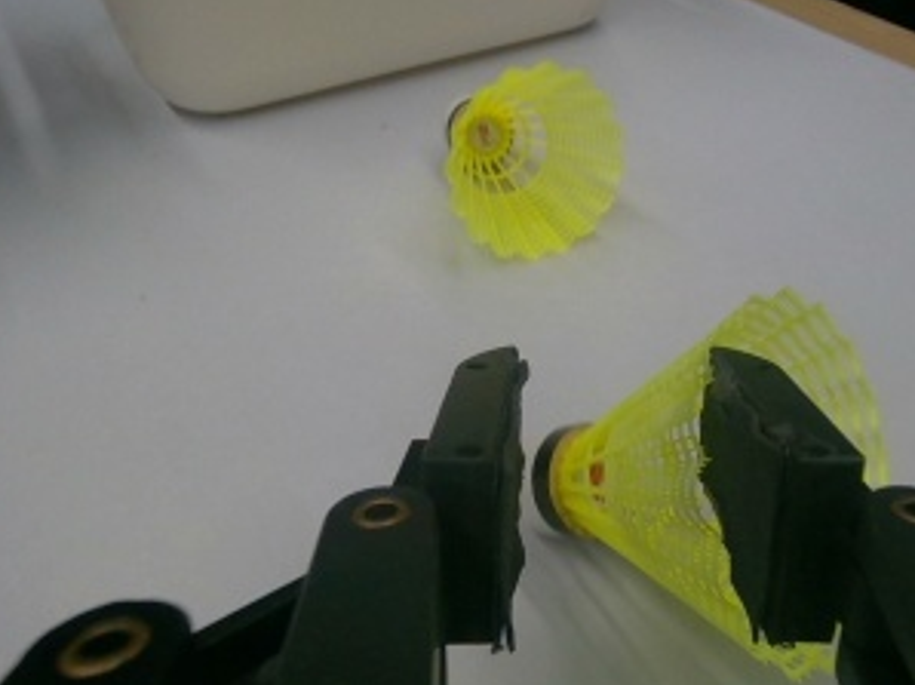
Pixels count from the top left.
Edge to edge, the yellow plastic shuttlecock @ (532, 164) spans 63 mm.
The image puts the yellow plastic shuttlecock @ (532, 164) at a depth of 251 mm.
